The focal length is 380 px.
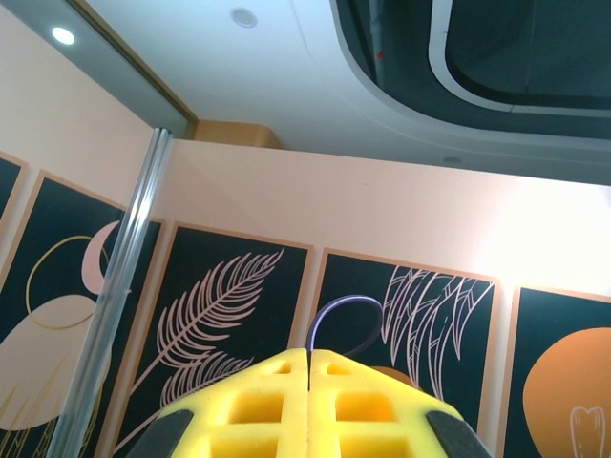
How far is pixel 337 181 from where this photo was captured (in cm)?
78.1

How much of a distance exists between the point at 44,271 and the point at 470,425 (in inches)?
31.08

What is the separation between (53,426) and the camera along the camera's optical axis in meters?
0.752

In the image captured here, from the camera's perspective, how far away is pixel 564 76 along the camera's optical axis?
2078mm

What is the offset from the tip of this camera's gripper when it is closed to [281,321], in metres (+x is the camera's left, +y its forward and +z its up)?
(0.046, 0.647, -0.142)

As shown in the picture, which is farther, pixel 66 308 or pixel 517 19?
pixel 517 19

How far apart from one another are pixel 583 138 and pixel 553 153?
0.726 ft

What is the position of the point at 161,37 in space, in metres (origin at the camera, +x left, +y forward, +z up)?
(0.889, 2.346, 1.213)

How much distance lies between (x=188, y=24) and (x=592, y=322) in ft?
7.709

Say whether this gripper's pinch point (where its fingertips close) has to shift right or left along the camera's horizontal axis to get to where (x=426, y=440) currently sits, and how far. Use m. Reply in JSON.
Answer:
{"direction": "right", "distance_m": 0.017}

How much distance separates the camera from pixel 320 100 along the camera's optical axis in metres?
2.604

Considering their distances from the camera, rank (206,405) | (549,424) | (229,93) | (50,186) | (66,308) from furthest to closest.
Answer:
(229,93) > (66,308) > (50,186) > (549,424) > (206,405)

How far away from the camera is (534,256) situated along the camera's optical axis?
0.659 meters

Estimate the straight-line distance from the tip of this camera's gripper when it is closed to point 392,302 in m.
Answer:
0.635

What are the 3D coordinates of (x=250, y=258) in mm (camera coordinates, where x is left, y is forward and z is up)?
(110, 786, -56)

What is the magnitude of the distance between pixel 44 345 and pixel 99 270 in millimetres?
172

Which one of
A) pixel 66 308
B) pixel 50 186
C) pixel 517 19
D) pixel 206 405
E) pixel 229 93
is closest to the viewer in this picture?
pixel 206 405

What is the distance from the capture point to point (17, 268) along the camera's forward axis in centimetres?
62.7

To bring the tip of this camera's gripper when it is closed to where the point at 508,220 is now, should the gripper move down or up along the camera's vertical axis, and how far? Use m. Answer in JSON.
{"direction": "up", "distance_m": 0.053}

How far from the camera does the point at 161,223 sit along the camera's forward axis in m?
0.857

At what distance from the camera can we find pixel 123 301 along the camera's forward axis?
0.828 m

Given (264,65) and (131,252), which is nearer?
(131,252)

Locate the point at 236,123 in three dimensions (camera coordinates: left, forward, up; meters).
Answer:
(0.576, 3.226, 0.921)

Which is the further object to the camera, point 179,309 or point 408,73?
point 408,73

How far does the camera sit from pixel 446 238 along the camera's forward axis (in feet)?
2.303

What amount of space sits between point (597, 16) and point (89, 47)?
2.935 metres

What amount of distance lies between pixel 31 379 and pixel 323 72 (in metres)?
2.128
